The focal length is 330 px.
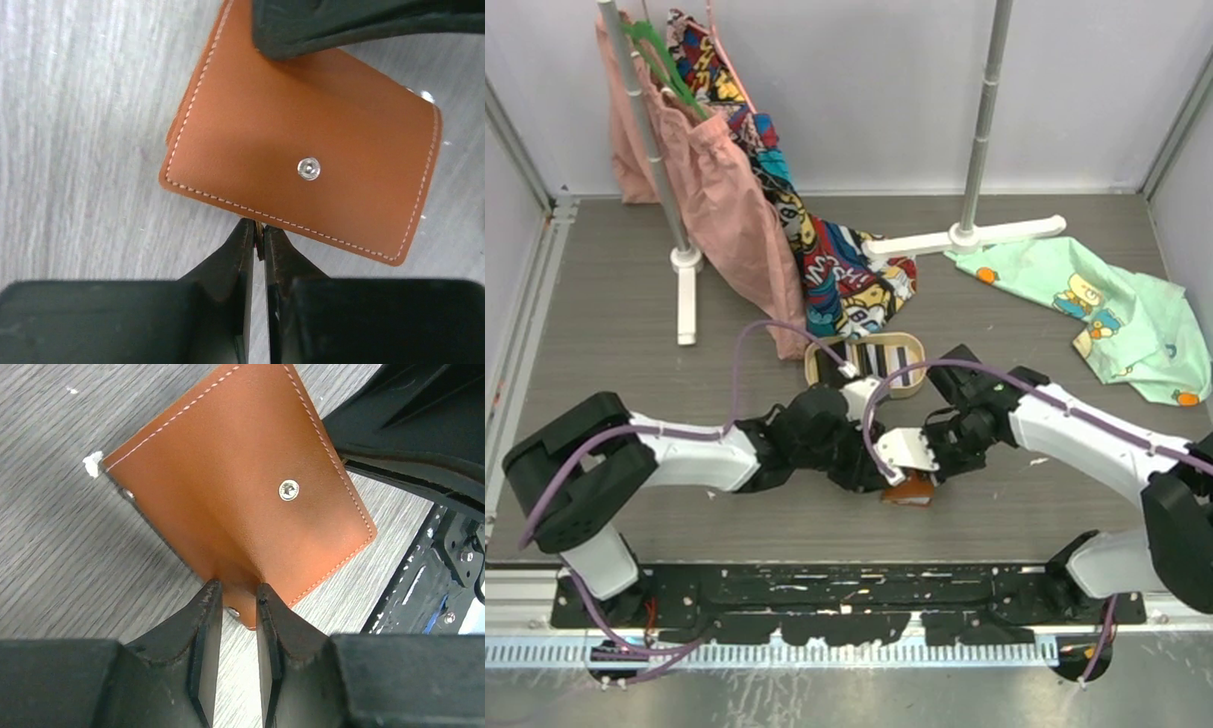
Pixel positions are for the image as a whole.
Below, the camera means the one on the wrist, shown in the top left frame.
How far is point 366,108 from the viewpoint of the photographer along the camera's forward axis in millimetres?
128

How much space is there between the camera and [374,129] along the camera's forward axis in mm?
128

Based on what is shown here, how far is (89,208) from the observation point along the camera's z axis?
6.75 inches

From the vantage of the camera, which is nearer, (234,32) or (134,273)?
(234,32)

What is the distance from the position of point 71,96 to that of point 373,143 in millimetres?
131

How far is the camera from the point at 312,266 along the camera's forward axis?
0.088 metres

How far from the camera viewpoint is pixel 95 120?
153 mm

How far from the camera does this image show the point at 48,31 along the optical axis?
0.138 metres

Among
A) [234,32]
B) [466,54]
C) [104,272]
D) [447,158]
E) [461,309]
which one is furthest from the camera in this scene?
[104,272]

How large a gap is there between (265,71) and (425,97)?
0.087 meters

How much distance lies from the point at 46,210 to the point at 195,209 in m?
0.074

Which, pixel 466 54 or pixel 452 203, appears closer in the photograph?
pixel 466 54

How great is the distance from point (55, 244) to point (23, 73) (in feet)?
0.285

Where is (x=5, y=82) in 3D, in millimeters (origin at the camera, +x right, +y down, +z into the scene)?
(-100, -42, 145)

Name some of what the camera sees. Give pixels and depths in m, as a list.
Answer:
- card holder (303, 152): 0.124 m

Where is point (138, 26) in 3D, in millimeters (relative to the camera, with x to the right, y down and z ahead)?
(-42, -64, 138)

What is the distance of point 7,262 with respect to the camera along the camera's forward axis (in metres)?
0.183

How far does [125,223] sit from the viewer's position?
6.94 inches
